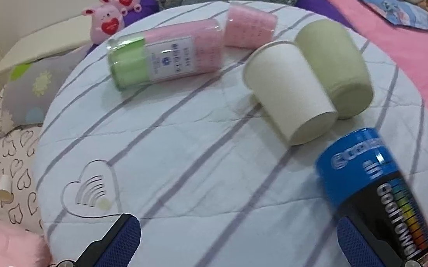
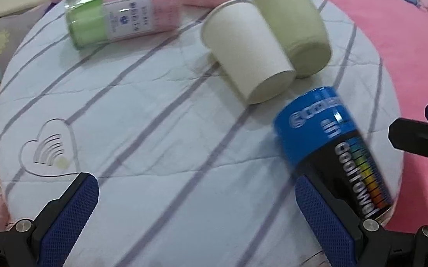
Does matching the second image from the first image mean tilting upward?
no
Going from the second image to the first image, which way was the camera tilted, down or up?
up
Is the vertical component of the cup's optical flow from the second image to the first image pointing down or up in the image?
down
